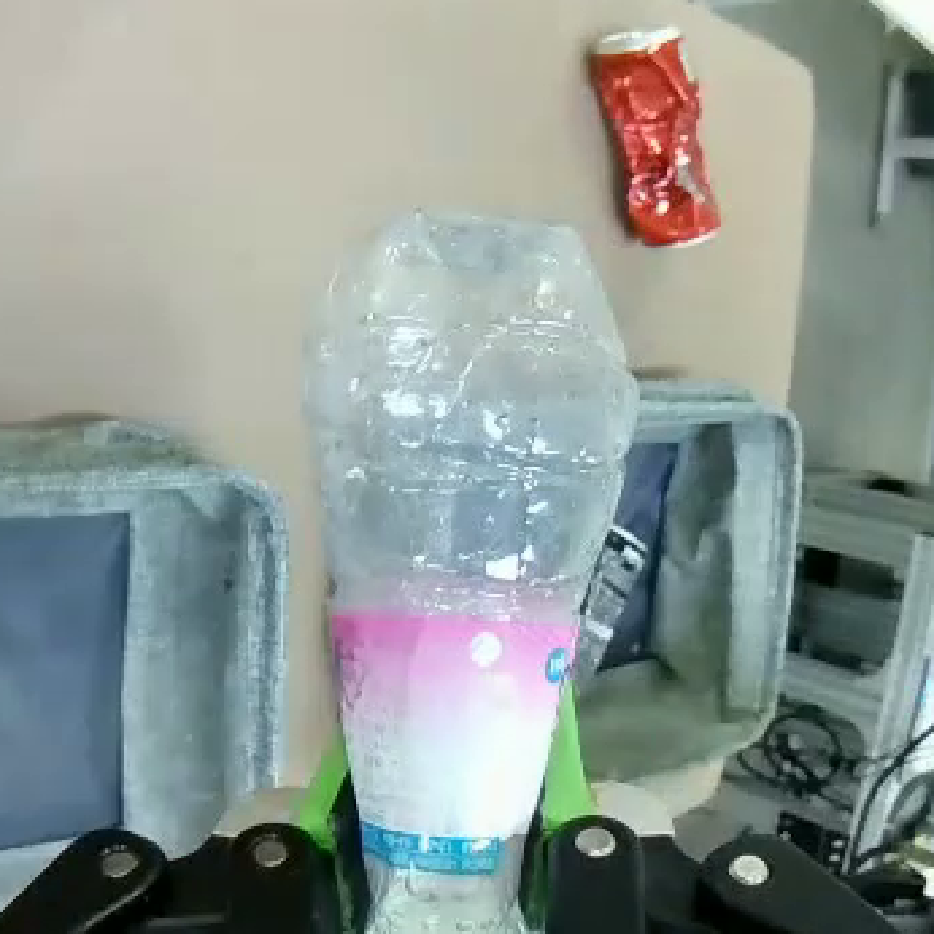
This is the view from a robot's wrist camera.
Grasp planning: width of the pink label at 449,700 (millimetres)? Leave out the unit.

25

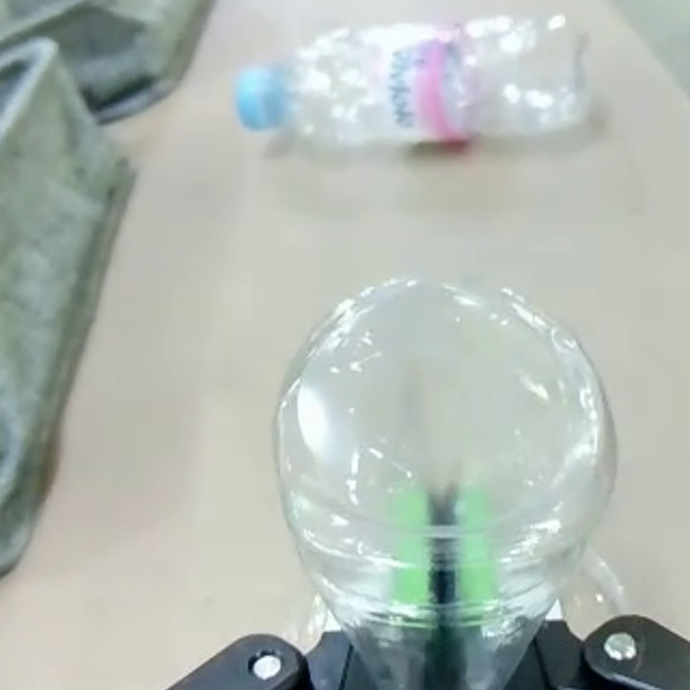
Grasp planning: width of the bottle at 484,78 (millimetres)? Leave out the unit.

54

